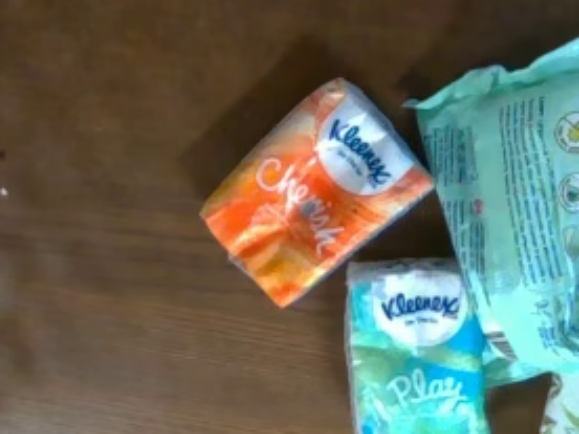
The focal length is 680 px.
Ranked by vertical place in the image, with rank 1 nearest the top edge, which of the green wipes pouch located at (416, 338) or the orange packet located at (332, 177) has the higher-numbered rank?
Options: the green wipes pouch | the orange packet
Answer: the green wipes pouch
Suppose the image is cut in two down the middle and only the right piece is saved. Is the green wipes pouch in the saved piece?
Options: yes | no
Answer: yes
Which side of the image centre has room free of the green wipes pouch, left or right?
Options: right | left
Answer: left
